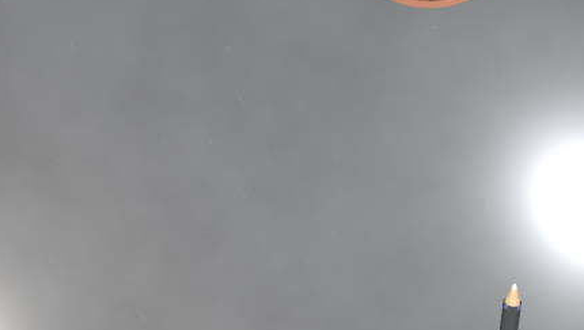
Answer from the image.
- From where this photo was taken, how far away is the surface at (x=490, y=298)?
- 560 mm
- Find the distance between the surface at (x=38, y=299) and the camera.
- 561 mm
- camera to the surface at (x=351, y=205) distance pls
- 531 mm
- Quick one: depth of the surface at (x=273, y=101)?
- 503 mm
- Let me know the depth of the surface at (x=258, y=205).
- 531 mm
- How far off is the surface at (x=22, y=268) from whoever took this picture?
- 551 mm
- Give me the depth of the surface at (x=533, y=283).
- 555 mm
